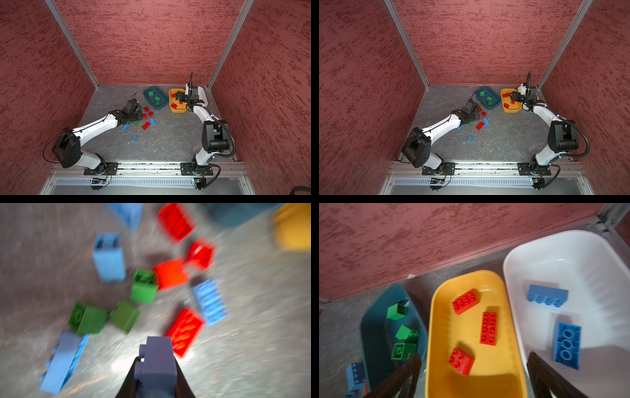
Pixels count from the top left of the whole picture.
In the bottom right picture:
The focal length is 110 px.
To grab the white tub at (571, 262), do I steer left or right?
right
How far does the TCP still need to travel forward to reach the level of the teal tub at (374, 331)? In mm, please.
187 millimetres
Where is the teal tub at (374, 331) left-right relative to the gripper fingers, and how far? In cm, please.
28.7 centimetres to the left
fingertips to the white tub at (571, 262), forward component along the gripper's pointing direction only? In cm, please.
17.9 centimetres
